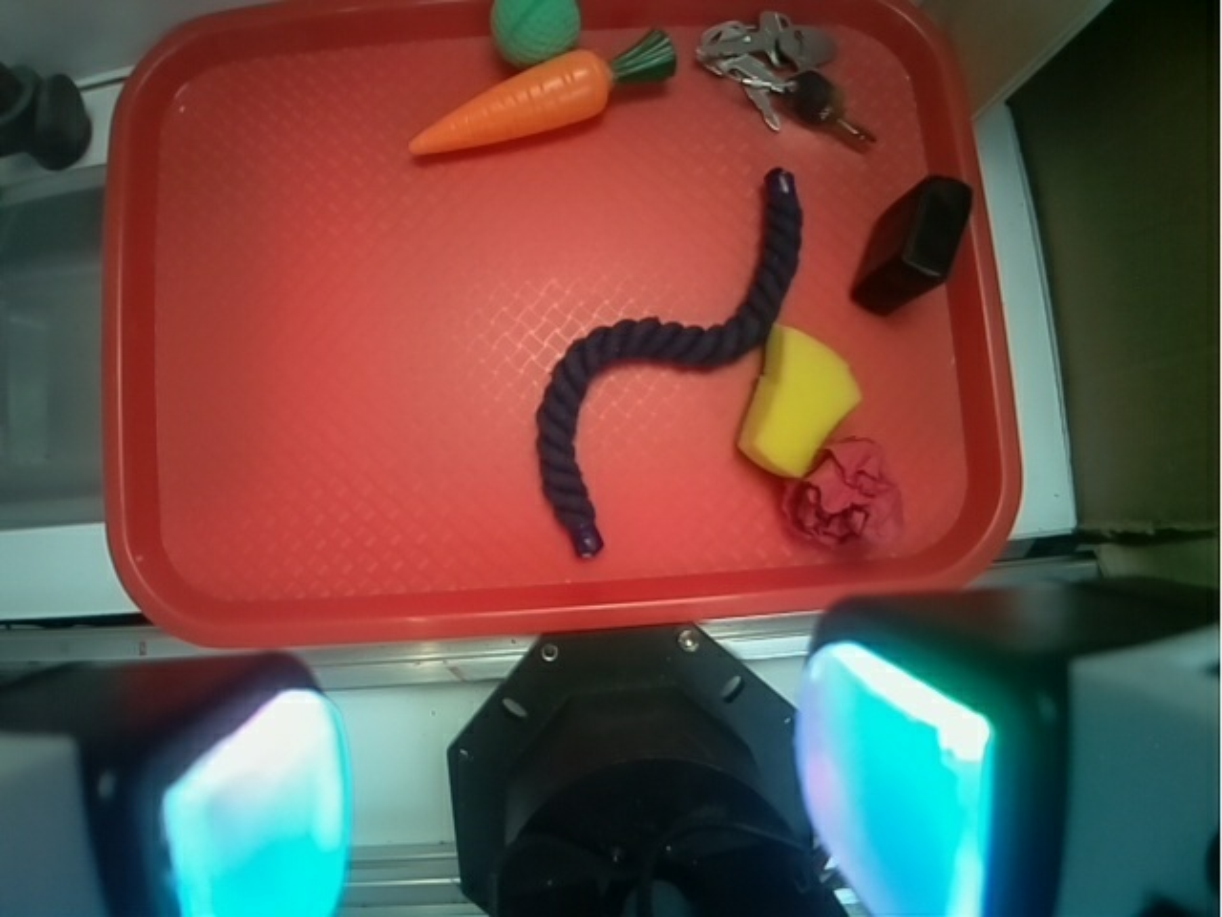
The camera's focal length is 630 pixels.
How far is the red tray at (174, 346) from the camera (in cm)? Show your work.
Actual size ≈ 41.6 cm
Edge pixels: (104, 333), (995, 287)
Apparent size = √((995 - 104)² + (333 - 287)²) = 892 px
Distance from the camera = focal length · actual size / apparent size = 630 · 41.6 / 892 = 29.4 cm
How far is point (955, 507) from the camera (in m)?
0.295
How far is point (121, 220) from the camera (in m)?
0.279
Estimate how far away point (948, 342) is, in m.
0.300
